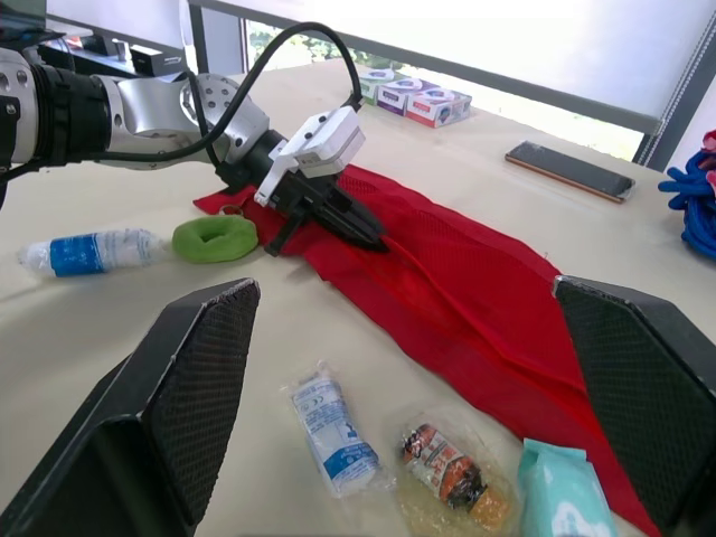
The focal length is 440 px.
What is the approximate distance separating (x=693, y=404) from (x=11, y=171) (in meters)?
0.355

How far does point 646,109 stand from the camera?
0.699 meters

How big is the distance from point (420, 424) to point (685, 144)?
699 mm

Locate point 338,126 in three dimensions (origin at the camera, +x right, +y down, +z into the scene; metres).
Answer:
(-0.017, -0.096, 0.296)

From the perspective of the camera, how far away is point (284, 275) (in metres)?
0.368

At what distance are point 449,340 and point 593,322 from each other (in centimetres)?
23.6

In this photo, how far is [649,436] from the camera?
69mm

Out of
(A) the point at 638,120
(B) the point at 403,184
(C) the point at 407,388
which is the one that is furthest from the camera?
(A) the point at 638,120

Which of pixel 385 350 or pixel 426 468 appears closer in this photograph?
pixel 426 468

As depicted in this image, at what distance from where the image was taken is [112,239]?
346mm

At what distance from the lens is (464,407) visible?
0.281m

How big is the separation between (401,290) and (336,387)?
0.376 ft

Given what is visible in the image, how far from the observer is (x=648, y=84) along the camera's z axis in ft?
2.244

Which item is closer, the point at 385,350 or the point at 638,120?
the point at 385,350

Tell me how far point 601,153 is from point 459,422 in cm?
50.8

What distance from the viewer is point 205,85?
32.3 cm

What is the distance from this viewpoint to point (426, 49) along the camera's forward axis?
2.896ft

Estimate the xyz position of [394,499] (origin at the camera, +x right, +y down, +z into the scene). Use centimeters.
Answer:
(1.7, 12.5, 23.3)

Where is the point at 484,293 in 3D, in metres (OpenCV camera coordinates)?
(0.099, 0.021, 0.352)

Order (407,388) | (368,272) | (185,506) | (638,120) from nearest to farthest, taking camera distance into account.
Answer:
(185,506) → (407,388) → (368,272) → (638,120)

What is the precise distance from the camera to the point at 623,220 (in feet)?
1.585

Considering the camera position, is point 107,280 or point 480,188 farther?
point 480,188

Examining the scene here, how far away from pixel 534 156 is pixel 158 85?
0.462m
